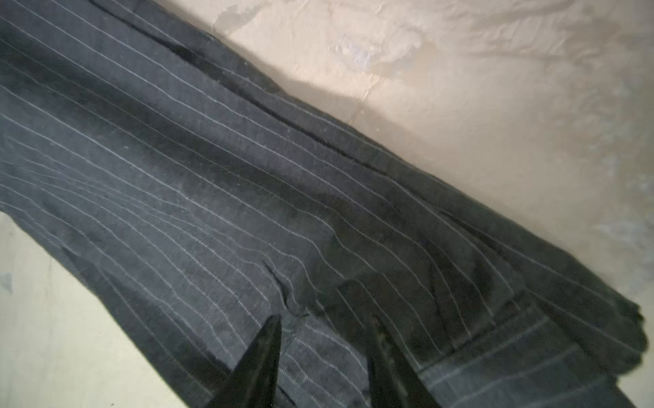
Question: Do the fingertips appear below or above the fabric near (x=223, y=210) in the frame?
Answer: below

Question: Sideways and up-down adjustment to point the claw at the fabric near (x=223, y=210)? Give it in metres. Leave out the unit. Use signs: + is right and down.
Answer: [-0.051, -0.029]

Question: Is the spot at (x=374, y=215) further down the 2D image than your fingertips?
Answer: no

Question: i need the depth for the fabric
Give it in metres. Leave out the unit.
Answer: 0.122

